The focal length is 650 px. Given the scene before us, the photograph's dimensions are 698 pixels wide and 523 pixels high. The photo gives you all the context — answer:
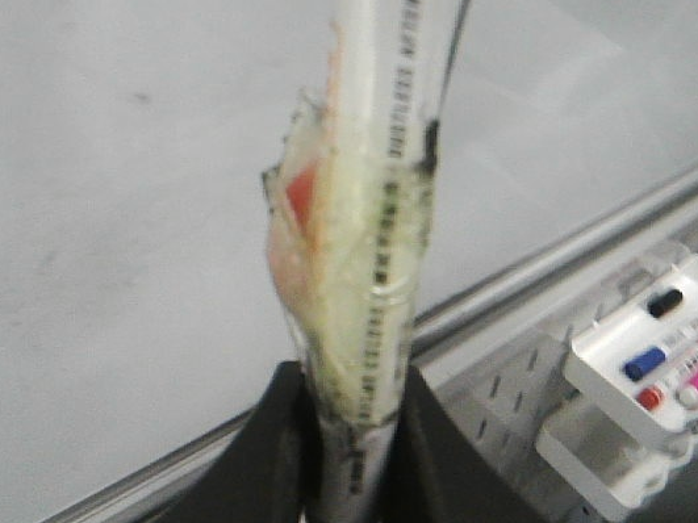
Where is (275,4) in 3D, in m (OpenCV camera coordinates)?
(-0.019, -0.067, 0.166)

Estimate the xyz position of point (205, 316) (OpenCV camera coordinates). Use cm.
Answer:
(-4.5, 1.7, 20.7)

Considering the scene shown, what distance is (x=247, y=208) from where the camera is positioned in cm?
19.5

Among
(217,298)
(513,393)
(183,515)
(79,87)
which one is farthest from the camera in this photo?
(513,393)

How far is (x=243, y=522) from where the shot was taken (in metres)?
0.069

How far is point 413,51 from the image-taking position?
76 mm

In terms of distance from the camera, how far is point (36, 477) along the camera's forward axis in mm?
196

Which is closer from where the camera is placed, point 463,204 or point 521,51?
point 521,51

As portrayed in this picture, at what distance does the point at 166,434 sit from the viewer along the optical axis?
22.5 centimetres

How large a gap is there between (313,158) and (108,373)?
0.443 feet

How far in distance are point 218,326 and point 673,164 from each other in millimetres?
334

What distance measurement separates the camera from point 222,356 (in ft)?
0.730

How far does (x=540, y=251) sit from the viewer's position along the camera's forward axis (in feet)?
1.146

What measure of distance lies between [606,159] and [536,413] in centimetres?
24.2

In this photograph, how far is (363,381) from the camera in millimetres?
92

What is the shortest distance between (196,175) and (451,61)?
3.92 inches

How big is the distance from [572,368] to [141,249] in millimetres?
381

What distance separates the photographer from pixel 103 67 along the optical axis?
146mm

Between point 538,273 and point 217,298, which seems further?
point 538,273

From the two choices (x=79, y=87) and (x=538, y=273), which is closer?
(x=79, y=87)

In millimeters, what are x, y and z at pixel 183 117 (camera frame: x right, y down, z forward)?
(-43, -37, 165)

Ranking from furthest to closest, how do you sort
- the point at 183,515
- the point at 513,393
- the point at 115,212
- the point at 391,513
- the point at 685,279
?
the point at 685,279 > the point at 513,393 > the point at 115,212 > the point at 391,513 > the point at 183,515
